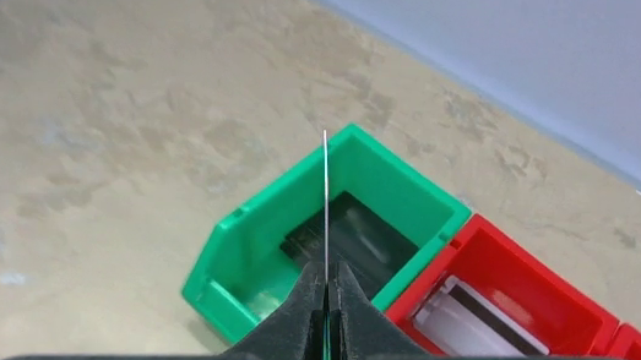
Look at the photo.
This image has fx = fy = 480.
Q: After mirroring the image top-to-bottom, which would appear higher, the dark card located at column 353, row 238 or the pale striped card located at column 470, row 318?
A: the pale striped card
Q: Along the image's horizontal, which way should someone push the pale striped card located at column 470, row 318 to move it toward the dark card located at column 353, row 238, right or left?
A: left
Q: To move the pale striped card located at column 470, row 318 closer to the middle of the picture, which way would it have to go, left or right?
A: left
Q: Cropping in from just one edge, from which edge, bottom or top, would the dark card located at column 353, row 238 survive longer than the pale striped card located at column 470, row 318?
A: bottom
